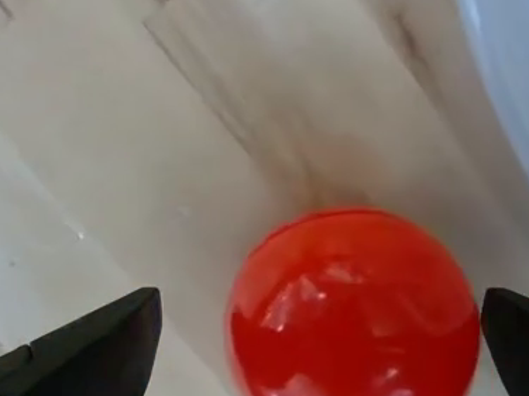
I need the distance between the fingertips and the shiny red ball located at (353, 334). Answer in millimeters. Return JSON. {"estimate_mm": 20}
